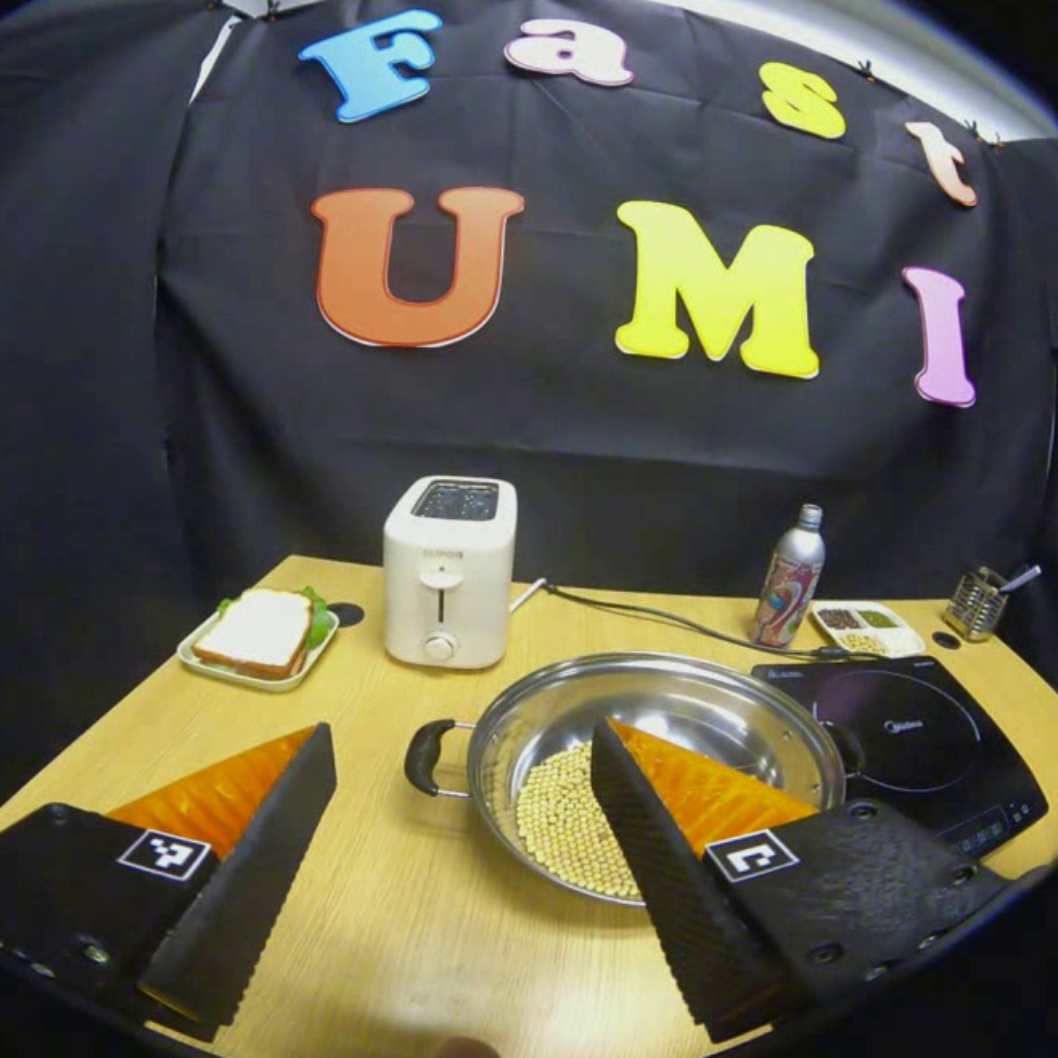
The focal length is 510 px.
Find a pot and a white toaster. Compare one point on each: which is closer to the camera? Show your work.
Pot: pixel (713, 709), depth ≈ 35.7 cm
White toaster: pixel (449, 536), depth ≈ 43.7 cm
Depths: 35.7 < 43.7
Answer: pot
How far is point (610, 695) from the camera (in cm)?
37.4
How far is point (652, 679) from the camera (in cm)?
37.9
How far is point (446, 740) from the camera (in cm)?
38.4
